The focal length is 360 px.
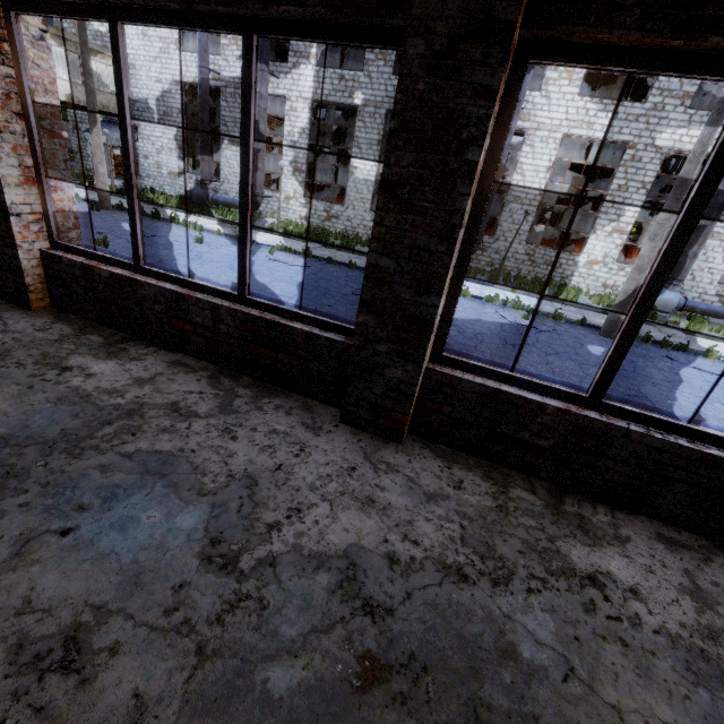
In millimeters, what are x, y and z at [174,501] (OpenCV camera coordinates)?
(-1175, 877, 2271)

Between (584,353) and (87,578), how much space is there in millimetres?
11400

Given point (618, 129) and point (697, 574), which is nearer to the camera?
point (697, 574)

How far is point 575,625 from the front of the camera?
2006 mm

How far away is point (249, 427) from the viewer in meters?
3.04

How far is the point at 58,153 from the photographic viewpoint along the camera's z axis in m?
3.99

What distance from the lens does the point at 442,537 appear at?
2373 mm

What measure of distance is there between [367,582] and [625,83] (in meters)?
32.3

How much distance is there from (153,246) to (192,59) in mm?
17213

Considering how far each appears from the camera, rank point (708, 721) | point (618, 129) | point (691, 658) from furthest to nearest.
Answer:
point (618, 129), point (691, 658), point (708, 721)

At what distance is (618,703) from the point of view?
5.61 feet

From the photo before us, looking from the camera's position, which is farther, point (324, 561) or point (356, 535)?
point (356, 535)

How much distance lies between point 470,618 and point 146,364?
348 centimetres

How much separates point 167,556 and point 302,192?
2387 cm

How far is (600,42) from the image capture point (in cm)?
206

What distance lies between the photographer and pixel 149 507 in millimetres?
2207

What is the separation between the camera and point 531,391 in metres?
2.93

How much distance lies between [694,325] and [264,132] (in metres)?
23.6

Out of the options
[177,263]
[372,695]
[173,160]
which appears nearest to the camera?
[372,695]

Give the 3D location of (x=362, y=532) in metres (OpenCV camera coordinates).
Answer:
(0.00, 1.08, 2.31)

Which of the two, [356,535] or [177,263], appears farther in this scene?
[177,263]

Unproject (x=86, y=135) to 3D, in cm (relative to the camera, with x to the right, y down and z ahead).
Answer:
(-2011, -1655, 2642)

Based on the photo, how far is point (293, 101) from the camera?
20859 millimetres
